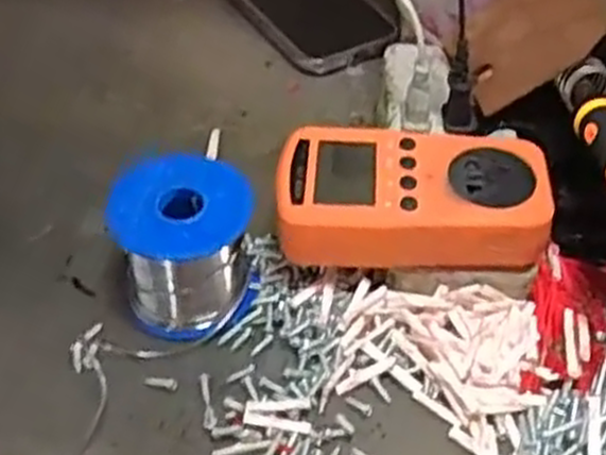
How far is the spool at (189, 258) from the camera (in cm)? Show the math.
Endpoints: (180, 152), (180, 340)
Real span ~ 8.7 cm
Span in pixels = 340 - 152 = 188 px
Focal length ~ 840 px
Depth = focal length * real span / span in pixels = 840 * 8.7 / 188 = 38.9 cm
